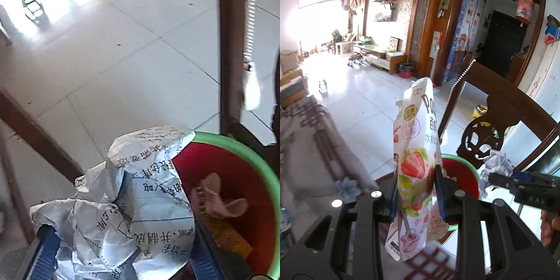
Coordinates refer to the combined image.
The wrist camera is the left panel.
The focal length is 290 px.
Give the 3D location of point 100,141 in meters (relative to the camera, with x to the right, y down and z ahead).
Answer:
(-0.173, 0.005, 1.266)

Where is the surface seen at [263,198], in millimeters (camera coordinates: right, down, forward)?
(144, 66, 314)

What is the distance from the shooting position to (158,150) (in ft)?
0.374

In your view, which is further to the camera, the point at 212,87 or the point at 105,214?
the point at 212,87

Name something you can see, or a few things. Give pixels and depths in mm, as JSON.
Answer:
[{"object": "crumpled paper ball", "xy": [127, 209], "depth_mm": 104}, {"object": "green-rimmed red bin", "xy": [265, 176], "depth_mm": 300}]

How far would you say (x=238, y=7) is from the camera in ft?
1.233

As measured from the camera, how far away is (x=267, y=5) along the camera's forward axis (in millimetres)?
1457

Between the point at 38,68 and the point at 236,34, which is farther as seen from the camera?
the point at 38,68

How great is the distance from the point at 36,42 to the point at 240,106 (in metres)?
1.800

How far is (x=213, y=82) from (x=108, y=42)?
712 millimetres

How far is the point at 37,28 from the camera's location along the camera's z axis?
6.722 feet

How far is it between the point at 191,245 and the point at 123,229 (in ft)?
0.091

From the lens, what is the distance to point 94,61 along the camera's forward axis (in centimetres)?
158.9

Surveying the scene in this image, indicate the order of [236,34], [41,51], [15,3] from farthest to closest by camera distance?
[15,3]
[41,51]
[236,34]

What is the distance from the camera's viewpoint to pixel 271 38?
131.7cm

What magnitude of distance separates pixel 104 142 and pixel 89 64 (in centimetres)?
55.8

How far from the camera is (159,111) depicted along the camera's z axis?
1.262 m

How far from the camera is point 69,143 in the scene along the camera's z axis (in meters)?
1.309
